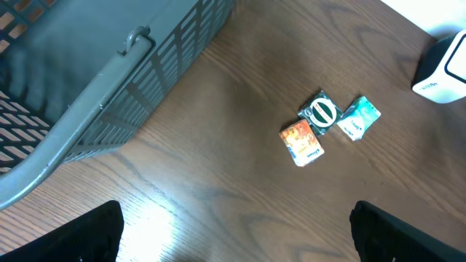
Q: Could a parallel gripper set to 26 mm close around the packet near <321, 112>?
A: No
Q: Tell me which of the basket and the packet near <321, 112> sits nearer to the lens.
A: The basket is closer.
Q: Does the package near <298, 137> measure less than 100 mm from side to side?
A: Yes
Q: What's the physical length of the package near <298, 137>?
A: Roughly 76 mm at its longest.
